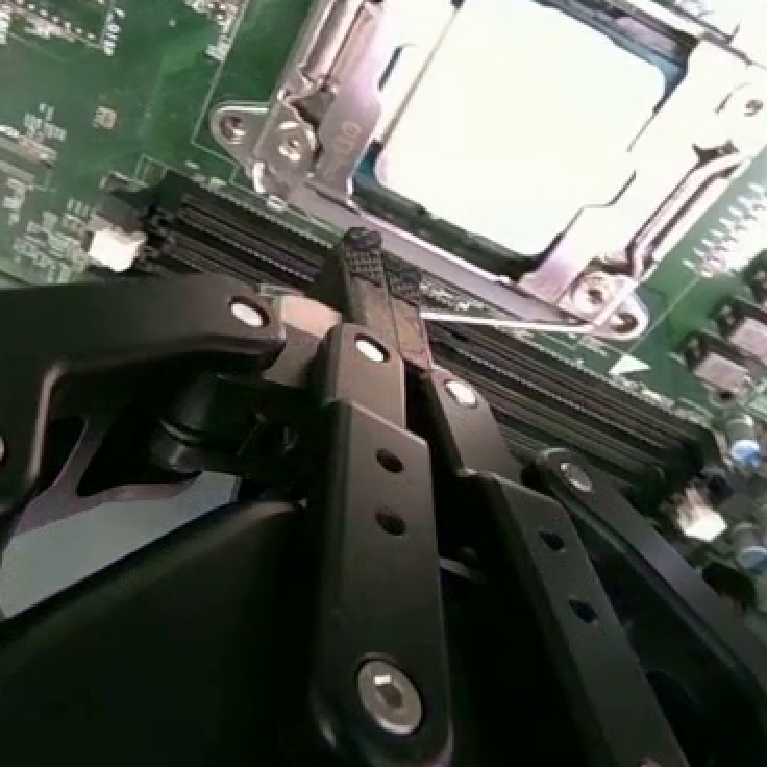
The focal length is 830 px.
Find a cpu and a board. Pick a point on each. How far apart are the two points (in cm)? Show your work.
Cpu: pixel (530, 111), depth ≈ 14.9 cm
Board: pixel (55, 21), depth ≈ 16.3 cm
Gap across the image ≈ 9.3 cm
Depth gap = 16.3 - 14.9 = 1.4 cm
Straight-line distance = √(gap across the image² + depth gap²) = √(9.3² + 1.4²) = 9.4 cm
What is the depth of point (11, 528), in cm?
7.2
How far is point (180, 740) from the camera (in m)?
0.060
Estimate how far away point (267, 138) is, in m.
0.165
